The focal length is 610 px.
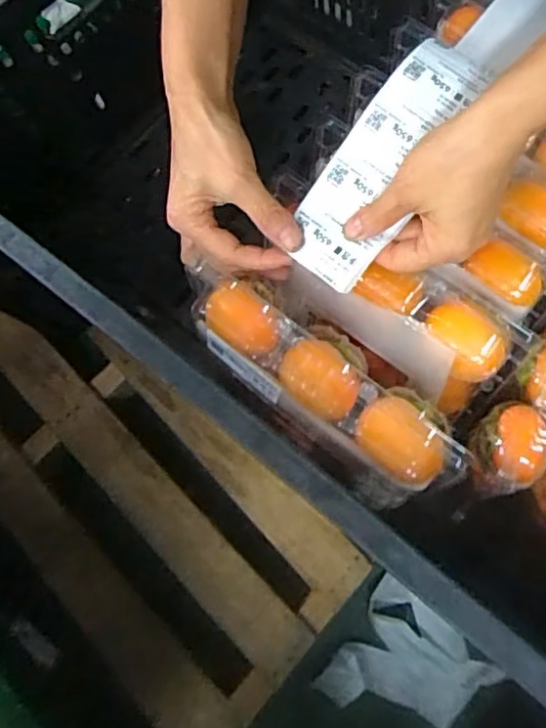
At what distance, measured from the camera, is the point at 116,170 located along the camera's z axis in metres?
0.634

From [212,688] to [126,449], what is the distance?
0.341 m

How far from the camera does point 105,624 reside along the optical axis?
3.193ft

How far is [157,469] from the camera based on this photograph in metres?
1.002

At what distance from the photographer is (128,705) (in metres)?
0.935

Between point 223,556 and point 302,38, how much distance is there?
28.13 inches

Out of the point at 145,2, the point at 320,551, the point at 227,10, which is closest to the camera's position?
the point at 227,10

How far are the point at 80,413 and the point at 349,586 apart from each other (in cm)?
48.1

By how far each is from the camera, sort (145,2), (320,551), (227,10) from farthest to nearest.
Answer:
(320,551), (145,2), (227,10)

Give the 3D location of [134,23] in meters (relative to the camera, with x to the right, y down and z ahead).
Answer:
(-0.126, -0.311, 0.515)

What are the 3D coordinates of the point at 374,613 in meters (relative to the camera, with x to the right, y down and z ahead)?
(0.167, 0.355, 1.029)

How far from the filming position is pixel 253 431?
1.136 ft

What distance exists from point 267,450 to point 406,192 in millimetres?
158

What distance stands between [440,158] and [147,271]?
1.455 ft

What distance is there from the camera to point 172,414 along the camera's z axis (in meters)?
1.021

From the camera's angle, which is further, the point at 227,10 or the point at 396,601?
the point at 396,601

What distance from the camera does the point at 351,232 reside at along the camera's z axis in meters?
0.365

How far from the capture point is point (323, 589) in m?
0.968

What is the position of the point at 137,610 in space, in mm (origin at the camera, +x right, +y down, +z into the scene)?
(-177, 320, 999)

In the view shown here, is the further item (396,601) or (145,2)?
(396,601)

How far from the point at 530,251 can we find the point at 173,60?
0.877 feet

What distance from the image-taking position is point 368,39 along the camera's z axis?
0.555 meters
